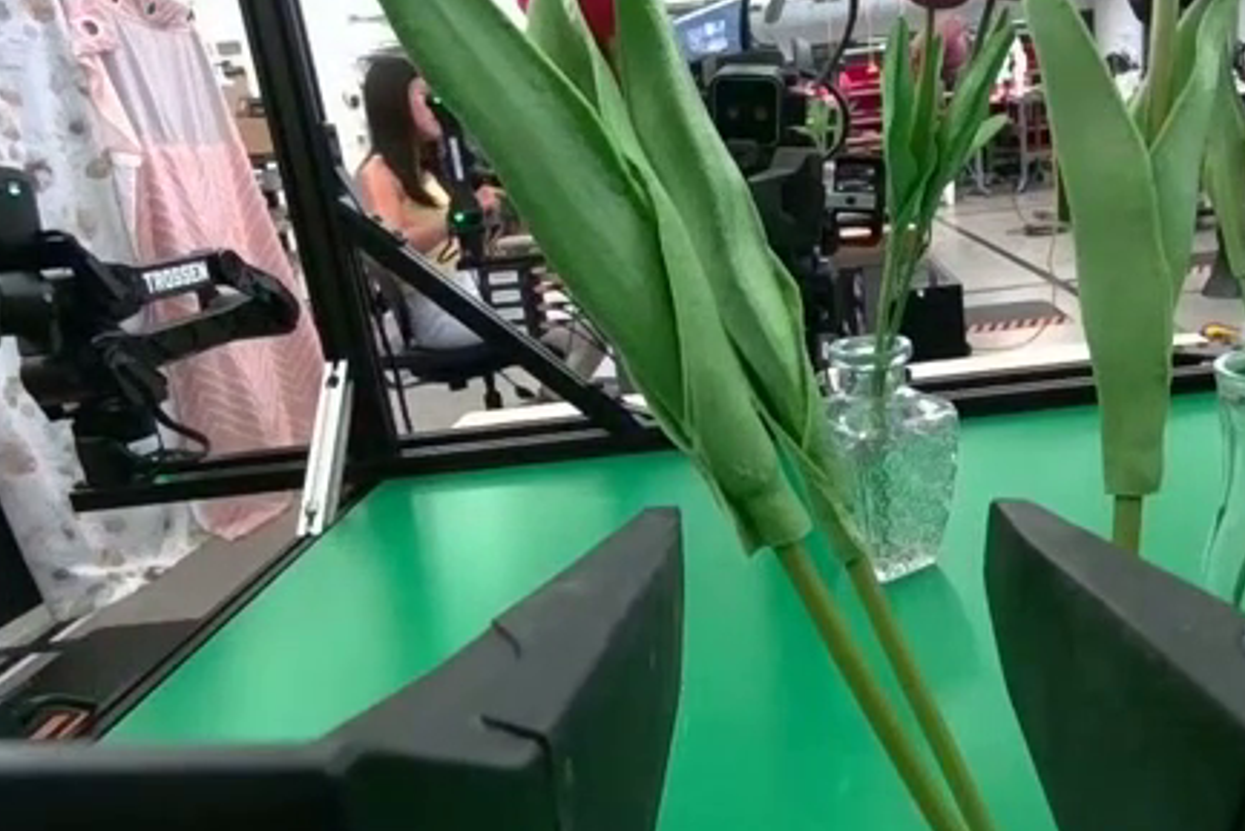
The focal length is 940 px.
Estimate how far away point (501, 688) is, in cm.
6.5
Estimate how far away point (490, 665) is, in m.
0.07
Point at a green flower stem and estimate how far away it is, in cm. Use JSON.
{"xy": [846, 657], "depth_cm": 15.1}
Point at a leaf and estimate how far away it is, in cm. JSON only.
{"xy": [1102, 156], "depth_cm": 17.5}
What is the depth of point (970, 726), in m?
0.40
